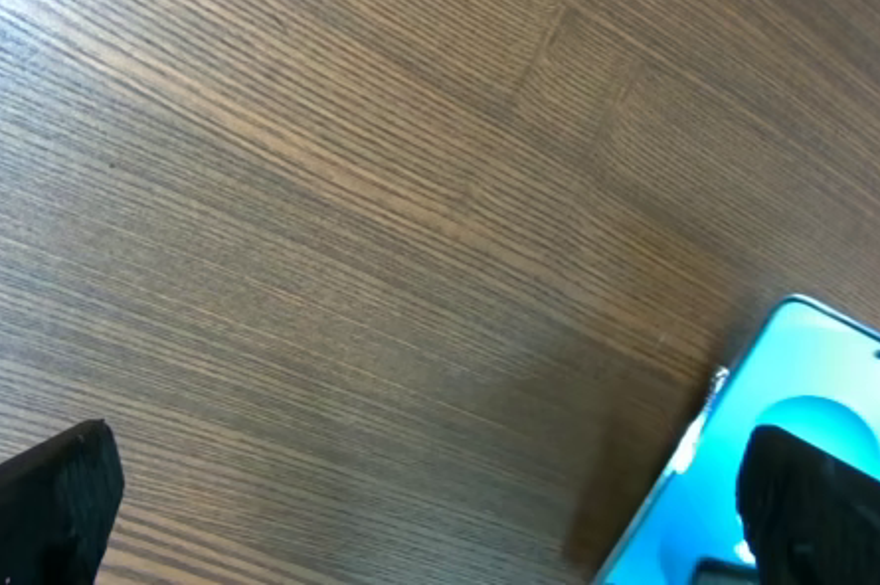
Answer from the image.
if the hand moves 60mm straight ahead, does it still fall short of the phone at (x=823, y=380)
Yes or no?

yes

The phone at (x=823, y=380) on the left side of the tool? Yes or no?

no

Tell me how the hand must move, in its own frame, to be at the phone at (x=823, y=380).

right by 130mm, down by 68mm and forward by 101mm

